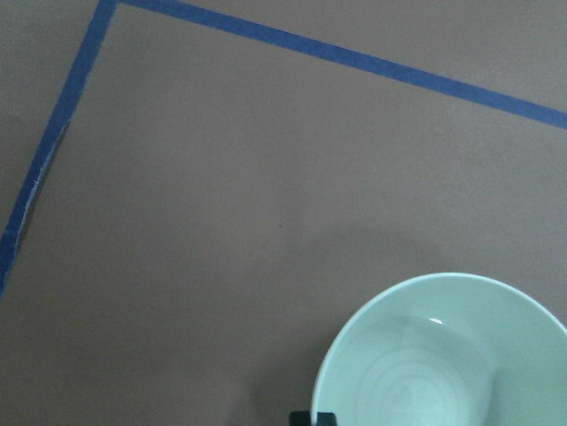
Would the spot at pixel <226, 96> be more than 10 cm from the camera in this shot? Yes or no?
yes

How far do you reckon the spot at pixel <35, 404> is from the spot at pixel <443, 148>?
around 26 cm

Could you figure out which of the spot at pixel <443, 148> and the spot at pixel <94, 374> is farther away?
the spot at pixel <443, 148>

